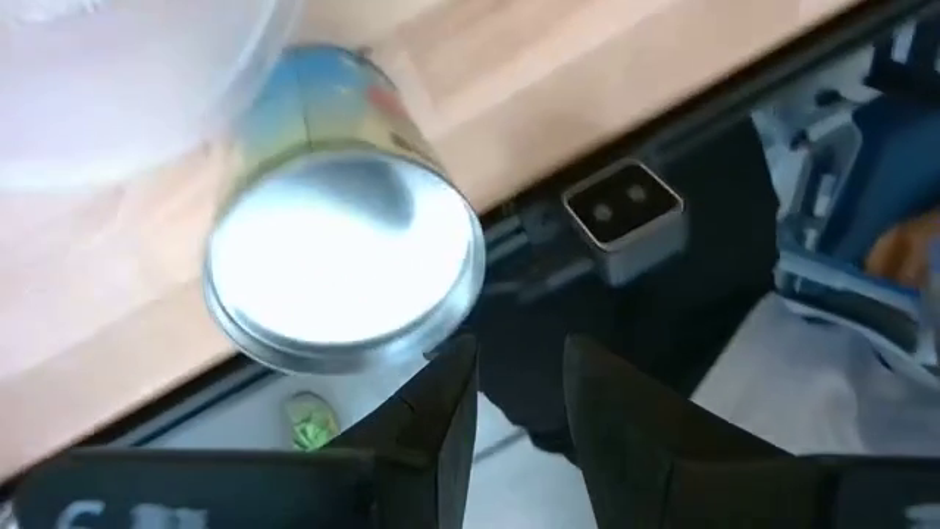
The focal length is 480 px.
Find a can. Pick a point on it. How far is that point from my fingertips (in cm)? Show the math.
Where the fingertips would meet: at (518, 352), depth ≈ 11.0 cm
Can: at (344, 266), depth ≈ 11.7 cm
Forward = object depth − fingertip depth = 11.7 − 11.0 = 0.7 cm
Right of the fingertips ≈ -4.2 cm
Down from the fingertips ≈ -2.0 cm
Total distance = √(forward² + right² + down²) = √(0.7² + (-4.2)² + (-2.0)²) = 4.7 cm
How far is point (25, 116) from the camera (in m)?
0.146
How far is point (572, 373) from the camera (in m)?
0.095
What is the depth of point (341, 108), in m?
0.120
